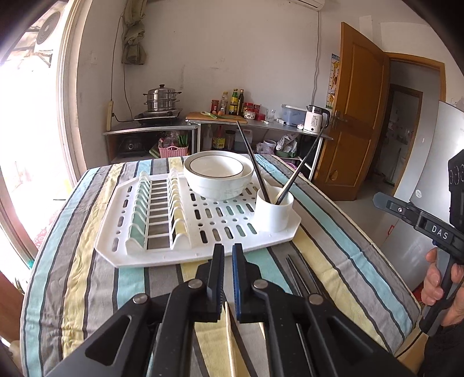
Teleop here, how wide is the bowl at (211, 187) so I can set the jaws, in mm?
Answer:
137
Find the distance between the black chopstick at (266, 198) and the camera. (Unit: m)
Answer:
0.326
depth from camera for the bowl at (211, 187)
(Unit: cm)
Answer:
33.9
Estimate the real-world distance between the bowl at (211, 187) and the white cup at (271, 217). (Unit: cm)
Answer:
12.5
